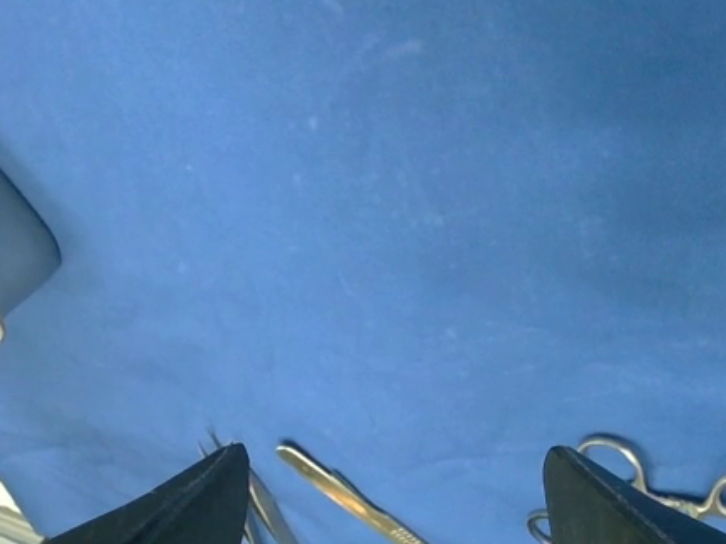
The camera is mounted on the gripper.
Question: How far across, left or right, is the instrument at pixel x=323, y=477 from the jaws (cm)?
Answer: About 3.7 centimeters left.

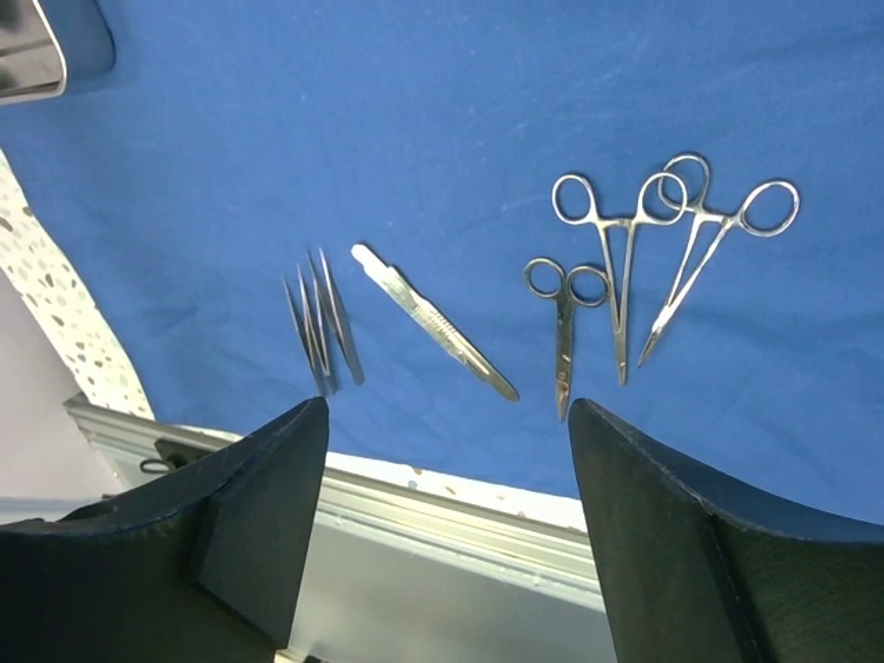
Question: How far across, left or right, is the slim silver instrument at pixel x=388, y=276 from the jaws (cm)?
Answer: About 4.4 centimeters left.

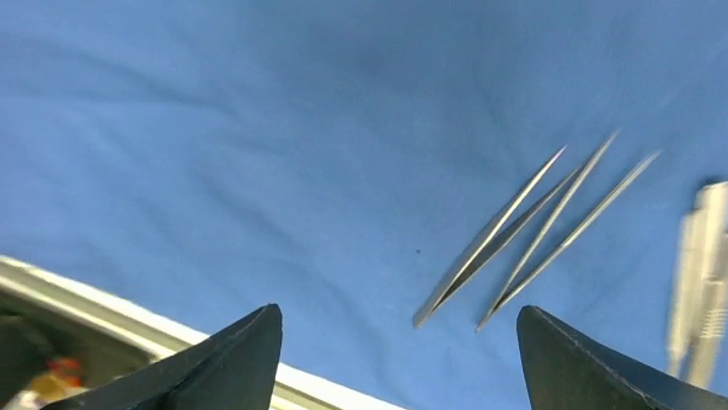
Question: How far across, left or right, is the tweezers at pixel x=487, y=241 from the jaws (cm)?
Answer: About 4.3 centimeters right.

